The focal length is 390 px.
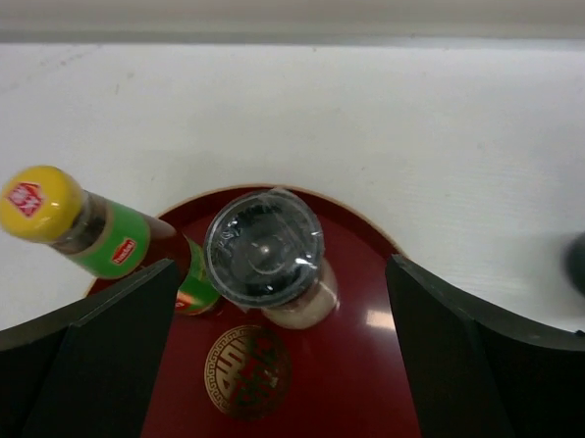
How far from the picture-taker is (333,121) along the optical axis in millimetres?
376

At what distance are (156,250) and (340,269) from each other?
15.5 cm

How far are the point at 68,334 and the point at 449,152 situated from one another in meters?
0.335

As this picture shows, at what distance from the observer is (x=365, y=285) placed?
0.310 metres

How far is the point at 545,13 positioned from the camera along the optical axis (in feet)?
1.200

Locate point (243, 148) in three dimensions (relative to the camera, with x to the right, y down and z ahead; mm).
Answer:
(-48, -70, 381)

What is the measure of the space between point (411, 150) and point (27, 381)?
0.336m

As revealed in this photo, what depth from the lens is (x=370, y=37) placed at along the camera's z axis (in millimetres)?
412

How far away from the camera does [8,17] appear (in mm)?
513

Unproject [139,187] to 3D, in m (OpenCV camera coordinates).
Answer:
(-0.152, -0.031, 0.385)

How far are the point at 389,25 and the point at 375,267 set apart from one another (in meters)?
0.266

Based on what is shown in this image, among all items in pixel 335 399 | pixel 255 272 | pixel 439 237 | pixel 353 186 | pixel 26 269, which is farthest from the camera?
pixel 26 269

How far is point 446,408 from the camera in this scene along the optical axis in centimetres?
9.3

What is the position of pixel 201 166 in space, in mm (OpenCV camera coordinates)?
(-90, -52, 382)

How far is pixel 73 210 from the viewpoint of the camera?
164mm

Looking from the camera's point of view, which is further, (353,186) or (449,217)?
(353,186)

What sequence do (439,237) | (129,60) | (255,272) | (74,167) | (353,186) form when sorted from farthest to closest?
(129,60), (74,167), (353,186), (439,237), (255,272)

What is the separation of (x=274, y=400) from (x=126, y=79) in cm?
37.7

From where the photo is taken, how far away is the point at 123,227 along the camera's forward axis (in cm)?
19.5

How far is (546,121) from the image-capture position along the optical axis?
0.340m

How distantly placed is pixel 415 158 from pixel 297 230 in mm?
195

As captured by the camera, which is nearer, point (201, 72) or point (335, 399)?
point (335, 399)
